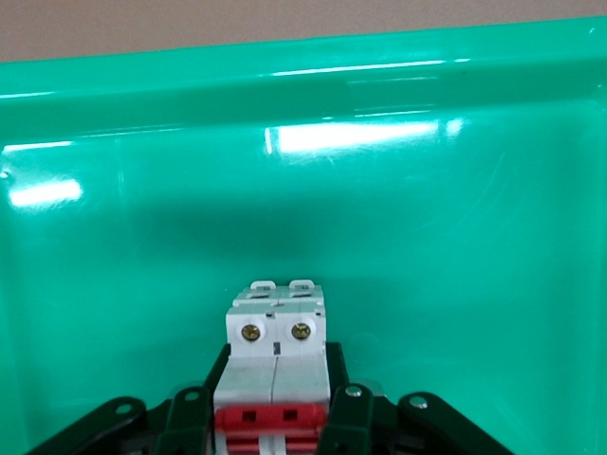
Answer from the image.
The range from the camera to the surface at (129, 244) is 171 millimeters.
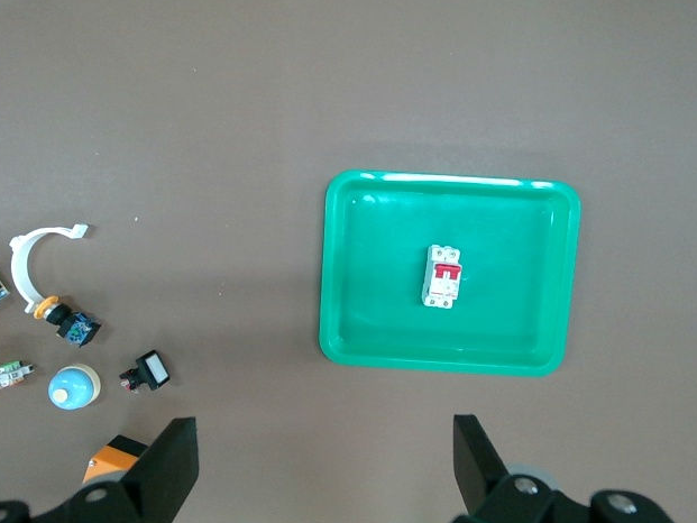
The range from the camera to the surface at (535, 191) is 565 millimeters.
